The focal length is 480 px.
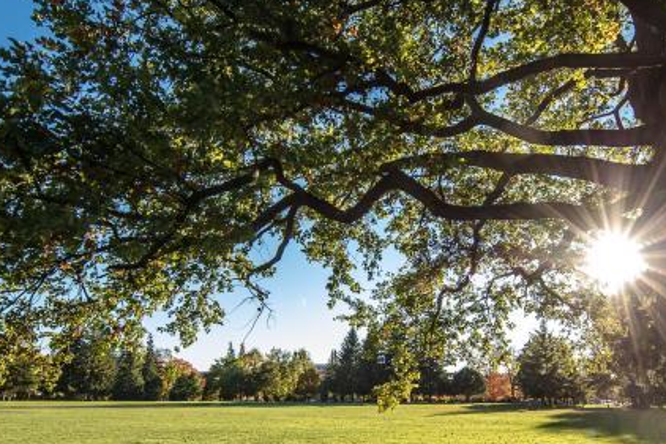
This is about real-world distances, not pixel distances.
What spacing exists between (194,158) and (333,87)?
2604mm

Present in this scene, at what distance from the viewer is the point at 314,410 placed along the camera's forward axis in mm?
52083

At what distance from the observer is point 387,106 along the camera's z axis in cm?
891

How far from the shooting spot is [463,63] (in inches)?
450

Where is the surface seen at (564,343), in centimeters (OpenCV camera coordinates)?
(790, 415, 1530)

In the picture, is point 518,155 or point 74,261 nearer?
point 74,261

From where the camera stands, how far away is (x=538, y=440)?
73.3 feet

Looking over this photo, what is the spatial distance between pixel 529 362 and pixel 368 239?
59.7 meters

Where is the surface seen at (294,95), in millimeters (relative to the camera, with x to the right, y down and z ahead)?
(-506, -1803, 7638)

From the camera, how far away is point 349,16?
9.03 m

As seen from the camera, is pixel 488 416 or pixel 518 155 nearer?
pixel 518 155

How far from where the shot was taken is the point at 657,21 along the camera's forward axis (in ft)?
27.7

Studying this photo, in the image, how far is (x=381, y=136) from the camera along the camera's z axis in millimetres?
9746

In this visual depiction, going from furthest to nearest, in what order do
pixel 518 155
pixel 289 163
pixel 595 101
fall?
pixel 595 101 > pixel 518 155 > pixel 289 163

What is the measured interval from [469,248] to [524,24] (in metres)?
5.95

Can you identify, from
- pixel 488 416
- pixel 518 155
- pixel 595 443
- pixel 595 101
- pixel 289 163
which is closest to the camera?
pixel 289 163

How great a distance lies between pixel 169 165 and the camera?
729cm

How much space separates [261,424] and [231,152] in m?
28.9

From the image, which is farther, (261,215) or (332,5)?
(261,215)

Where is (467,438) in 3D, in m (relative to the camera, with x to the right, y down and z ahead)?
(7.18, 11.39, 23.48)

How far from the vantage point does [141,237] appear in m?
7.51

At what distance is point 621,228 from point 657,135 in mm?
2158

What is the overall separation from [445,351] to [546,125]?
286 inches
